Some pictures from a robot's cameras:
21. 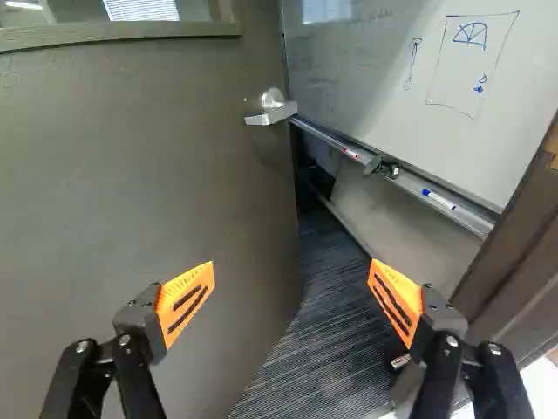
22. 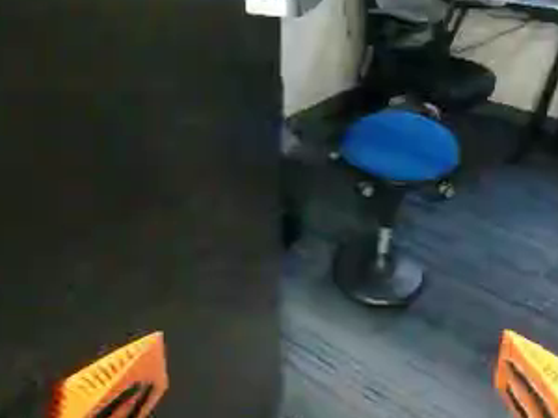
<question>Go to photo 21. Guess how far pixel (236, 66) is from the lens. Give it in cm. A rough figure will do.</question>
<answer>43 centimeters.</answer>
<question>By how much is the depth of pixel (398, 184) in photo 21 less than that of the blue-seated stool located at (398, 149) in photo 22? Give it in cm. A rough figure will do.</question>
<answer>39 centimeters.</answer>
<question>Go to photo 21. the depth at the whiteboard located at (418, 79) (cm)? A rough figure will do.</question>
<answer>67 centimeters.</answer>
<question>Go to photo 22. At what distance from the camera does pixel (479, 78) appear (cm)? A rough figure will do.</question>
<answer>185 centimeters.</answer>
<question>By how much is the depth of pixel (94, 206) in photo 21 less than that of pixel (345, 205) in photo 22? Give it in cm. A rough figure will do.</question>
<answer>164 centimeters.</answer>
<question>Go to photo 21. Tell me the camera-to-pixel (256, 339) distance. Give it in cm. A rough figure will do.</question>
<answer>83 centimeters.</answer>
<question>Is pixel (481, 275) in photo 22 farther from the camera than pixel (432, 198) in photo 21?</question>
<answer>Yes.</answer>
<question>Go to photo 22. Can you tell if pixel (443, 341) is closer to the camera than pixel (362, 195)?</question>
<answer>Yes.</answer>
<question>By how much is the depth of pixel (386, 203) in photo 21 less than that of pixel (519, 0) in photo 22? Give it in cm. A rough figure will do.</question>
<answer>91 centimeters.</answer>
